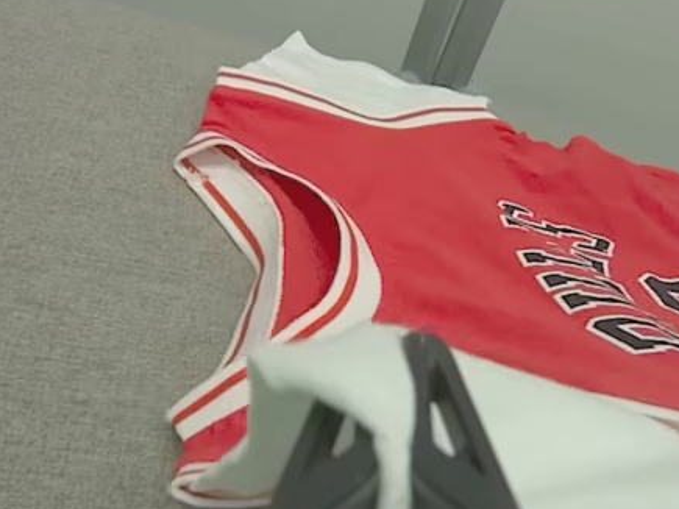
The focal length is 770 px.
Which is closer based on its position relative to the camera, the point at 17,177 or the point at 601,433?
the point at 601,433

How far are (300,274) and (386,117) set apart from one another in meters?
0.144

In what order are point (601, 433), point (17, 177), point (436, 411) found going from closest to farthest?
1. point (436, 411)
2. point (601, 433)
3. point (17, 177)

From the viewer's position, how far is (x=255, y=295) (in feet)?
0.943

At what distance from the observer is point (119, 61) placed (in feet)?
1.304

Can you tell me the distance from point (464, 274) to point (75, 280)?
0.499 ft

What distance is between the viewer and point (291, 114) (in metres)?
0.385

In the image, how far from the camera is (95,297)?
270 millimetres

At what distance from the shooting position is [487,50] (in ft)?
2.621

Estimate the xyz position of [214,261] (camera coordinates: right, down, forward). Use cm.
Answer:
(-4.8, 0.3, 29.9)

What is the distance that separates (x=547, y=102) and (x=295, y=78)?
489 millimetres

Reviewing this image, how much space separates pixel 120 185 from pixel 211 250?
1.95 inches

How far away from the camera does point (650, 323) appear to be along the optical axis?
32.3 centimetres

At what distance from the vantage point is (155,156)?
0.339 metres

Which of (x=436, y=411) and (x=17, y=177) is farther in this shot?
(x=17, y=177)

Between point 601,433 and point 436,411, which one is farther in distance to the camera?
point 601,433

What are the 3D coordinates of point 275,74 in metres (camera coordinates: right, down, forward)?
(-0.034, -0.096, 0.419)

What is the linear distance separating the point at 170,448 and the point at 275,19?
609mm

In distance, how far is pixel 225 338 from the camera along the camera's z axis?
0.889ft

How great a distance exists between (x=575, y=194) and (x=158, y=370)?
0.253 m

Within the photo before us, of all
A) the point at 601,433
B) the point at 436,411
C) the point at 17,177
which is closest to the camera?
the point at 436,411

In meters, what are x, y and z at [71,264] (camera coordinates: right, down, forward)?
(-0.096, 0.004, 0.278)

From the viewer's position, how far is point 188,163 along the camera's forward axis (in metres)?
0.339
